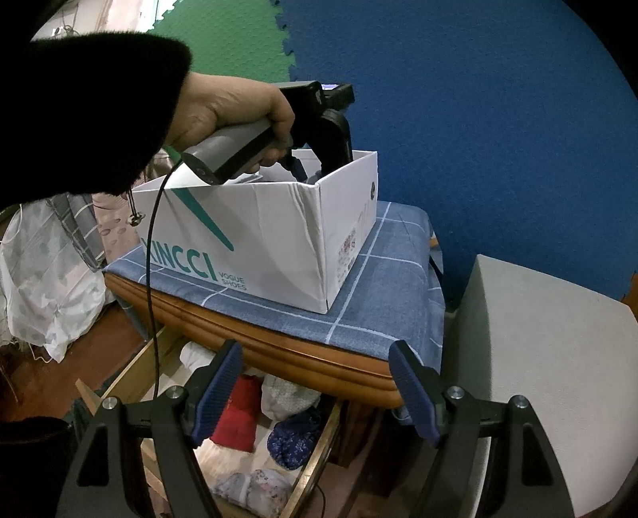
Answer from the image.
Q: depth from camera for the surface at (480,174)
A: ~36.9 cm
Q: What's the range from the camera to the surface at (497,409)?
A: ~6.1 cm
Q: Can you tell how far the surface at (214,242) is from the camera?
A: ~21.3 cm
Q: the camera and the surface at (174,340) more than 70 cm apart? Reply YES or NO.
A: NO
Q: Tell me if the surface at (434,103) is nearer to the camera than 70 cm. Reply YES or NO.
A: YES
